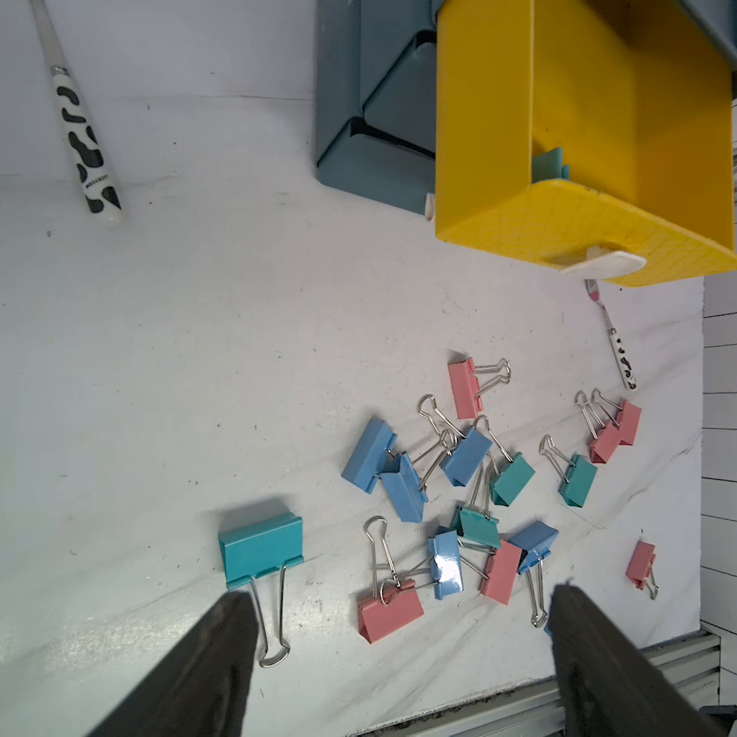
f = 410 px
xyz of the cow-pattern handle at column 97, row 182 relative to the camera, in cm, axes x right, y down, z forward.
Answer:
(-16.9, -10.2, 23.8)
